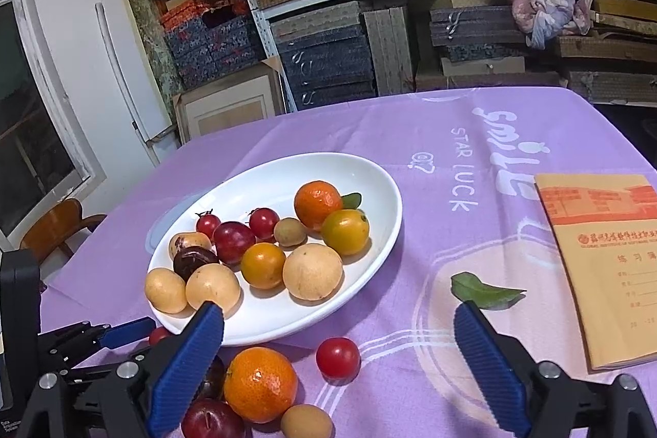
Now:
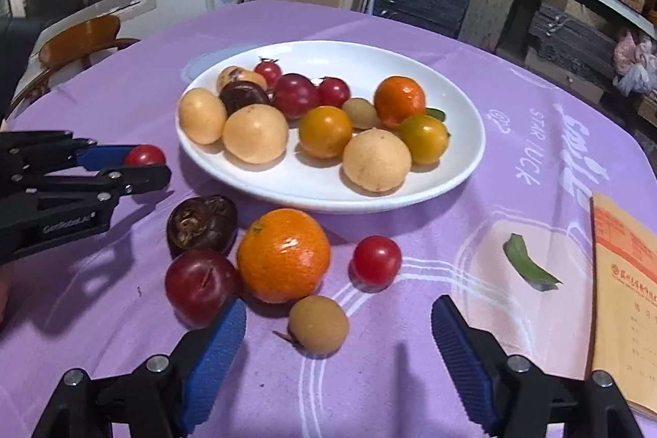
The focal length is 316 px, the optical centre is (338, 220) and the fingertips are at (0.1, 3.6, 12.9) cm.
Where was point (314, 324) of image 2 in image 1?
[298, 429]
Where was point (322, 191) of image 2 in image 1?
[278, 318]
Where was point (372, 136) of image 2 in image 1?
[297, 255]
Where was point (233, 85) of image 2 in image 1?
[181, 254]
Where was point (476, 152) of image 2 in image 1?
[396, 217]
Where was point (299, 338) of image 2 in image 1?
out of view
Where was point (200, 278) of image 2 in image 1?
[204, 422]
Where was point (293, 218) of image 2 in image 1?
[252, 356]
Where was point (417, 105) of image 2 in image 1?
[331, 203]
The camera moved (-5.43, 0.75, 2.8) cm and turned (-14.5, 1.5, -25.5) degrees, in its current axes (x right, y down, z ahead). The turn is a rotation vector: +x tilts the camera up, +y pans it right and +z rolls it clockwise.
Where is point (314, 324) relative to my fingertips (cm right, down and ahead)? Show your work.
In image 1: (298, 429)
Lens distortion: too large to triangulate
Depth ≈ 13.9 cm
Right of the camera ≈ -1.1 cm
Down from the camera ≈ 4.8 cm
Offset = (right, down, depth) - fingertips = (-1.1, 4.8, 13.9) - (0.1, 3.6, 12.9) = (-1.2, 1.2, 1.0) cm
Between the fingers? maybe
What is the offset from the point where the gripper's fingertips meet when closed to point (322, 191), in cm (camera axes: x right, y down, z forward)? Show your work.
In image 1: (278, 318)
Lens distortion: small
With the camera's turn undone = (278, 318) rotated by (14.5, -1.5, 25.5) degrees = (254, 202)
Shift in x = 254 - 322 = -68 px
Pixels from centre = 254 - 338 = -84 px
Depth = (focal length * move right - pixels from centre * move ahead) / shift = (316 * (-5.43) - (-84) * 2.8) / (-68) = (-1715.88 - (-235.2)) / (-68) = -1480.68 / (-68) = 21.8 cm
Right of the camera = (x - centre x) * depth / focal length = (322 - 338) * 21.8 / 316 = -1.1 cm
Down from the camera = (y - centre y) * depth / focal length = (191 - 220) * 21.8 / 316 = -2.0 cm
Offset = (right, down, depth) - fingertips = (-1.1, -2.0, 21.8) - (0.1, 3.6, 12.9) = (-1.2, -5.6, 8.9) cm
Between the fingers? no
